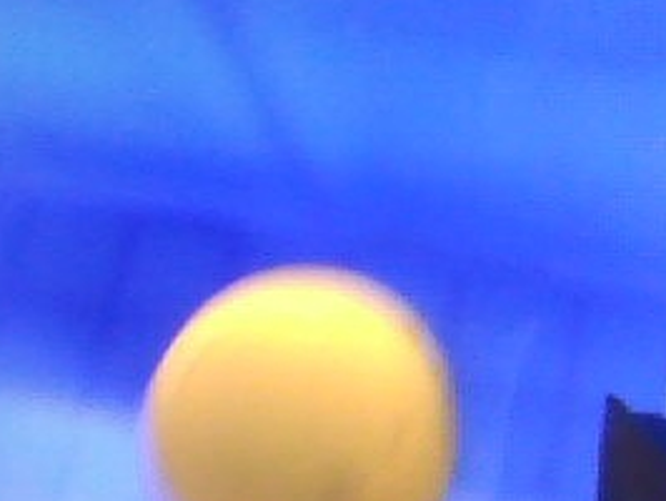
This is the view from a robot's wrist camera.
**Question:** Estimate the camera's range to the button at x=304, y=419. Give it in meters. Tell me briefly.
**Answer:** In camera coordinates, the button at x=304, y=419 has a depth of 0.138 m.

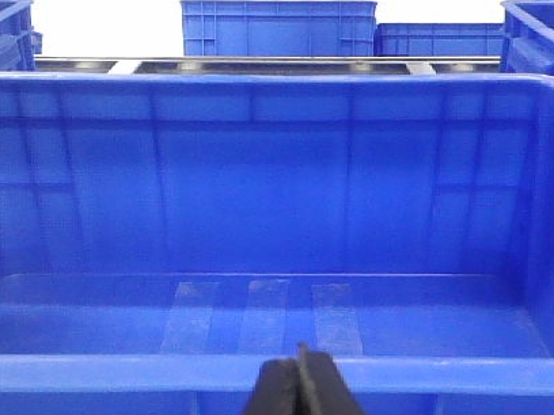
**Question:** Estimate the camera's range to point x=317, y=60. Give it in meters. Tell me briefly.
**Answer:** In camera coordinates, point x=317, y=60 has a depth of 0.949 m.

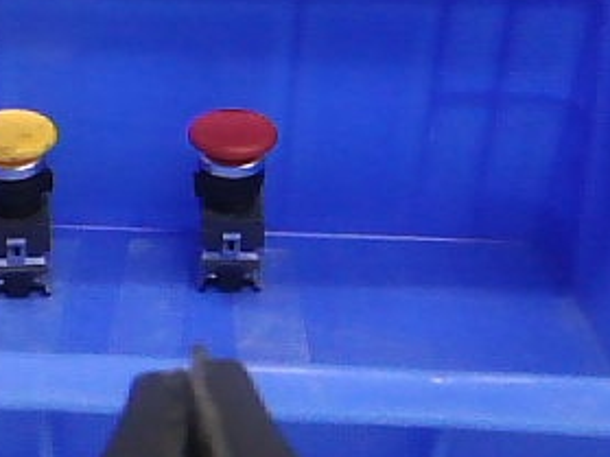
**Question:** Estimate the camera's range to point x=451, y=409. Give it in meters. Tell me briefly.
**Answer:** In camera coordinates, point x=451, y=409 has a depth of 0.184 m.

